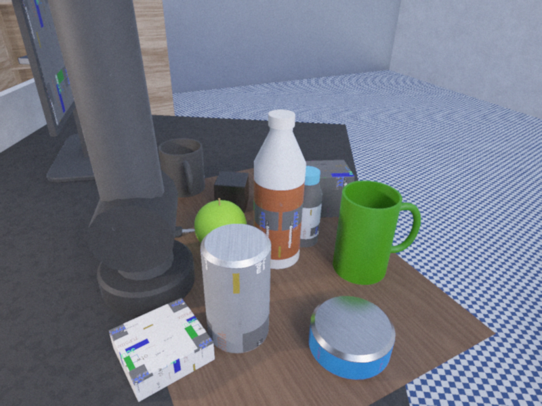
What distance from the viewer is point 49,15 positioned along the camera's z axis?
0.529m

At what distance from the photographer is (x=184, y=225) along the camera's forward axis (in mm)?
601

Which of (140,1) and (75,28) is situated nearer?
(75,28)

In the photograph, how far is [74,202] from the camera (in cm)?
65.2

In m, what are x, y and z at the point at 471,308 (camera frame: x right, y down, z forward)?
(0.713, 0.375, 1.405)

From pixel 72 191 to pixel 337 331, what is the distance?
52.5cm

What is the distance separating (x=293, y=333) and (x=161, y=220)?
0.187 meters

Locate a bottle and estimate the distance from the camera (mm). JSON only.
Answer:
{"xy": [280, 189], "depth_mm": 459}

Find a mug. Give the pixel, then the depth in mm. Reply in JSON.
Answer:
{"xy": [369, 231], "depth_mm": 456}

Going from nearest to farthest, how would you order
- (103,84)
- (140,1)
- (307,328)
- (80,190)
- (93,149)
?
(103,84) < (93,149) < (307,328) < (80,190) < (140,1)

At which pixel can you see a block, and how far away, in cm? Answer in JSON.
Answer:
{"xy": [232, 188], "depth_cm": 61.3}

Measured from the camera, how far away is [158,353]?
0.372 m

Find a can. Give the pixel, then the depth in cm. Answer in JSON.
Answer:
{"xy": [236, 286], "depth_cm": 35.5}

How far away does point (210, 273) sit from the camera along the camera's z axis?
1.173 feet

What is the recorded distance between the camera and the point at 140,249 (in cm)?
40.9

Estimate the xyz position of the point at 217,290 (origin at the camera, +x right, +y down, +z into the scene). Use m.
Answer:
(-0.050, 0.081, 0.363)

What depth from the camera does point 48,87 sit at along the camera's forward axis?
499 millimetres

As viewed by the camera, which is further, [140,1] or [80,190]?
[140,1]

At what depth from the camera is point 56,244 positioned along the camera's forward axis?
0.556 m

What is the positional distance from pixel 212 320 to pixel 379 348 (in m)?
0.163

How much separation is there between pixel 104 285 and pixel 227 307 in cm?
16.2
